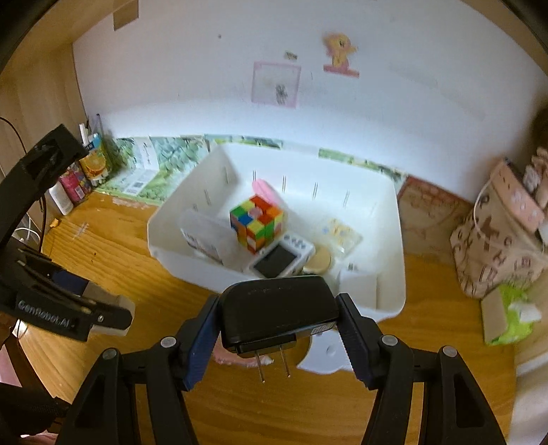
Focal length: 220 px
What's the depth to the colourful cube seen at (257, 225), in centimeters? approximately 28.7 centimeters
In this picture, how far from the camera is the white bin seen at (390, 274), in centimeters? approximately 23.3 centimeters
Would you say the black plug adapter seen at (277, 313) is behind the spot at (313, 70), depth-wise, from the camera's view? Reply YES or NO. NO
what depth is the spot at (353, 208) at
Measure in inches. approximately 15.2 inches
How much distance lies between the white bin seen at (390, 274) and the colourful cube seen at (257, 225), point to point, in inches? approximately 7.1 inches
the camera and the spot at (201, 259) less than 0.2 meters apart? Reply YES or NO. NO
